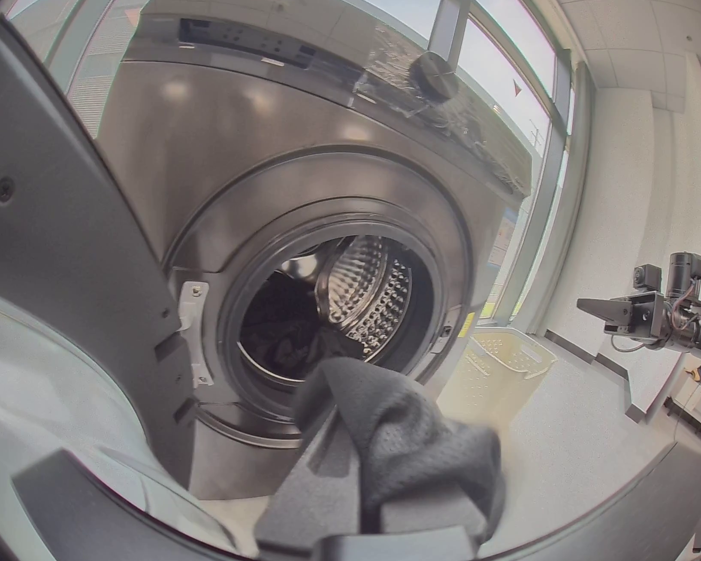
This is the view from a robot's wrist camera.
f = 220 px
The z-distance from the camera to pixel 528,416 is 76 cm.
Measured point to point, pixel 160,311 and pixel 310,217 are 15 cm apart.
From the viewpoint of this photo, pixel 160,311 is 13 cm away.
The estimated distance from pixel 310,118 to pixel 204,449 is 44 cm.
The straight-line distance between pixel 381,190 and pixel 176,237 is 21 cm.
Pixel 381,190 appears at a camera distance of 23 cm.
The distance from the camera to pixel 176,237 is 16 cm.
Comparing how far pixel 310,217 and pixel 204,449 are from the camera, the nearer is pixel 310,217.
